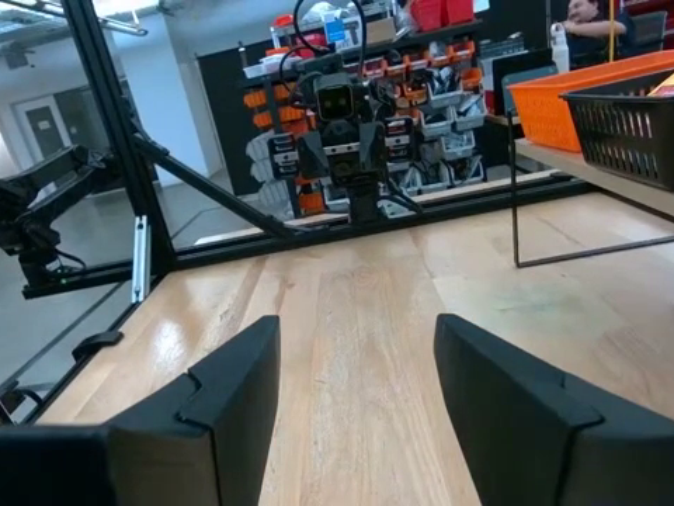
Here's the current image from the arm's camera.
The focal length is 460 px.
**how much to move the arm left or right and up or down so it lines up with the orange tray seen at (542, 110)
I need it in centimeters.**
Right: 19.0 centimeters, then up: 3.6 centimeters

**How far away along the pointing direction is the orange tray seen at (542, 110) from the gripper fingertips? I need it in centimeters.**
31.9 centimeters

